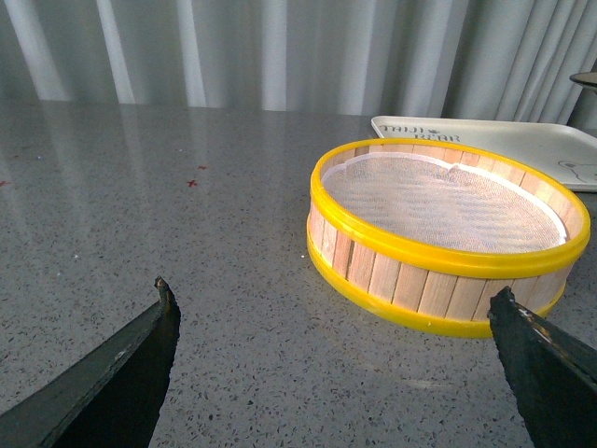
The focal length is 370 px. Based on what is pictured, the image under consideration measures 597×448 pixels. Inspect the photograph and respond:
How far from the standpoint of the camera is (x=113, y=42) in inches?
26.00

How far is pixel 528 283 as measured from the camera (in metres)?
0.238

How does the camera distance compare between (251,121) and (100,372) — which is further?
(251,121)

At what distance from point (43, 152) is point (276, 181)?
0.334m

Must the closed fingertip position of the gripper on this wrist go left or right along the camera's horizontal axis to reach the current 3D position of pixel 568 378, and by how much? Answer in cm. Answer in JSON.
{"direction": "right", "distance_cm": 4.5}

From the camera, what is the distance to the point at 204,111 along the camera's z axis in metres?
0.726

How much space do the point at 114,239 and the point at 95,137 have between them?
1.018ft

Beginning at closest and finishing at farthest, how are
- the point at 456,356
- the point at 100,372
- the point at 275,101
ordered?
the point at 100,372
the point at 456,356
the point at 275,101

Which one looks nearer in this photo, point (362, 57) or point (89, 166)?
point (89, 166)

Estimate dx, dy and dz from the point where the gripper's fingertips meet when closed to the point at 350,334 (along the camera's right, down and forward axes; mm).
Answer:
(27, 50, 151)

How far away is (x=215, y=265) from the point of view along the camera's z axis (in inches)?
12.22

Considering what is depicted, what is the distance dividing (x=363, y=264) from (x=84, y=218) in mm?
279

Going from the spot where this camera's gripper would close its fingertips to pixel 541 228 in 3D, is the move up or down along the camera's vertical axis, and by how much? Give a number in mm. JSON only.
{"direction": "up", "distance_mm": 23}

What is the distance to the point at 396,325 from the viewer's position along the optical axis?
0.261m

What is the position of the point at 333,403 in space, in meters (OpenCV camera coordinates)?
(0.020, 0.098, 0.208)

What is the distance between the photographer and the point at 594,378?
69 millimetres

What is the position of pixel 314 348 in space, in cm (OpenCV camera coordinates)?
(1.1, 7.7, 24.1)

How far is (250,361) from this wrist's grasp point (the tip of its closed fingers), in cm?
14.7

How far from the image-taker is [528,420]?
3.37 inches

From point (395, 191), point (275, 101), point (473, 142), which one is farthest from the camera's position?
point (275, 101)

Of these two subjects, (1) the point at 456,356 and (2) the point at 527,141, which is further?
(2) the point at 527,141

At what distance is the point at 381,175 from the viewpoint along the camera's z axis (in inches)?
15.71

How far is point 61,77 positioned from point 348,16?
553 millimetres

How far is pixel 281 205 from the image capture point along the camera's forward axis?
403 mm

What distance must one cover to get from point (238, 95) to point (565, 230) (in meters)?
0.614

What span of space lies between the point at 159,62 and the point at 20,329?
23.91 inches

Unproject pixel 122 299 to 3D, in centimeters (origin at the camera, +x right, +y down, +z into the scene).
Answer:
(-12.9, 5.1, 27.3)
